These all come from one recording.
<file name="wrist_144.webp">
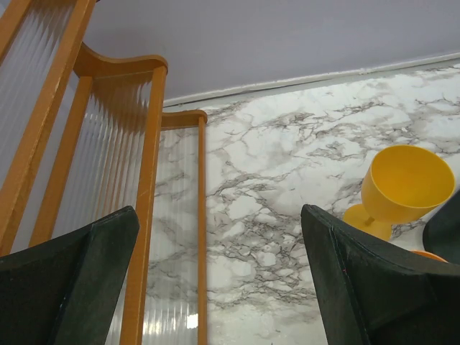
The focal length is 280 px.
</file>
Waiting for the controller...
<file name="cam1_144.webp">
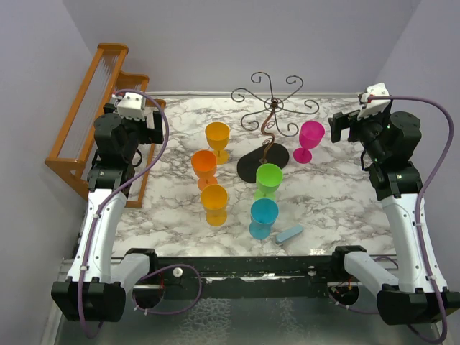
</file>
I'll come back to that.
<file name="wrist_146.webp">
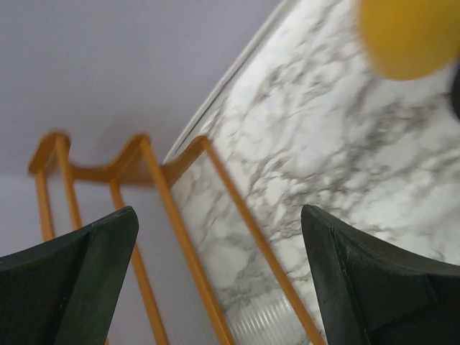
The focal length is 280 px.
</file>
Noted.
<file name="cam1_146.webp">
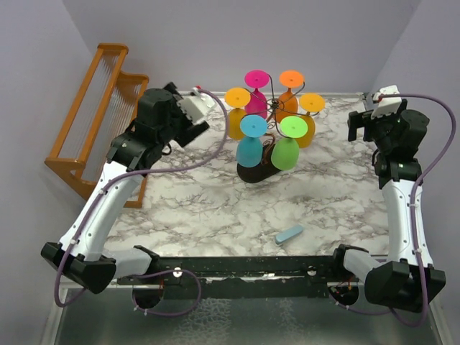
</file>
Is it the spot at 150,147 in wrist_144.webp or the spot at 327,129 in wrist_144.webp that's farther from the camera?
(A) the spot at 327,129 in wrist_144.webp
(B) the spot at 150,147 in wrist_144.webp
(A) the spot at 327,129 in wrist_144.webp
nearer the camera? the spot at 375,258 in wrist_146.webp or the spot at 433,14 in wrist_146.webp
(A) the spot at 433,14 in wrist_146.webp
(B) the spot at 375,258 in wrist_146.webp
(B) the spot at 375,258 in wrist_146.webp
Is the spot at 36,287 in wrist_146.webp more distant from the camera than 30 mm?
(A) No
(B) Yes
(B) Yes
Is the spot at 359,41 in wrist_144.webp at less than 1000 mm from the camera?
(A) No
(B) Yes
(B) Yes
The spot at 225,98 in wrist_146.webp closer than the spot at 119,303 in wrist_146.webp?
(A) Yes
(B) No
(B) No
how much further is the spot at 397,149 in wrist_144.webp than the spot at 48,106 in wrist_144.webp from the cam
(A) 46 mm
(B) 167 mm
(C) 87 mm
(C) 87 mm
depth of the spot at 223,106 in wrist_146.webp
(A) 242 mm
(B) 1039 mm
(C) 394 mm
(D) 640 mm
(D) 640 mm
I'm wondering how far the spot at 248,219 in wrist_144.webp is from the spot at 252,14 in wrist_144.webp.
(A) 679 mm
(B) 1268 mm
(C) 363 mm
(C) 363 mm
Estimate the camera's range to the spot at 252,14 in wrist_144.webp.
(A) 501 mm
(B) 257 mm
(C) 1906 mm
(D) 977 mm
(A) 501 mm
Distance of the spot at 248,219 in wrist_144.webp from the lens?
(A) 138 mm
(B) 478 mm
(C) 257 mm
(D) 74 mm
(B) 478 mm
